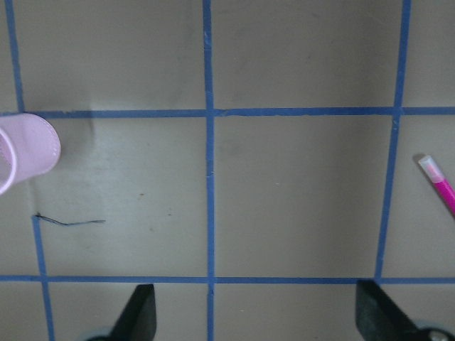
- Find the left/right offset of the pink pen near (427, 163) relative to the tips of the gripper. Answer in a sentence.
- I'd say 24.6 centimeters to the right.
- What is the depth gap between the gripper fingertips and the pink pen near (427, 163), along the approach direction only? Answer in a sentence.
- I'd say 27.2 centimeters.
- Determine the vertical component, in the gripper camera image, of the pink pen near (427, 163)'s offset from the gripper's pointing line. Answer in a sentence.
- Nudge it 4.3 centimeters up.
